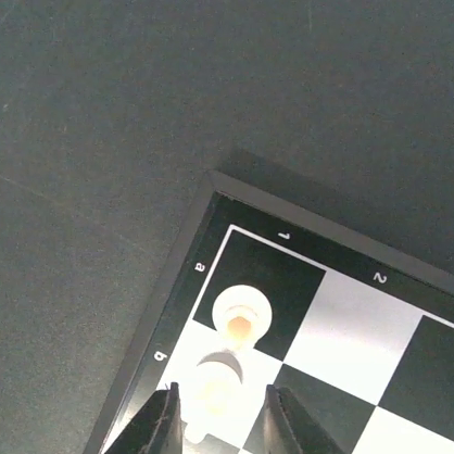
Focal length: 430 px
In this wrist-cam shot, is the board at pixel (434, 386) on the left or the right side of the fingers?
right
Ignoring left-right and up-down, how far ahead of the fingers along the tool axis is the board? Report lengths in millimeters.
about 28 millimetres
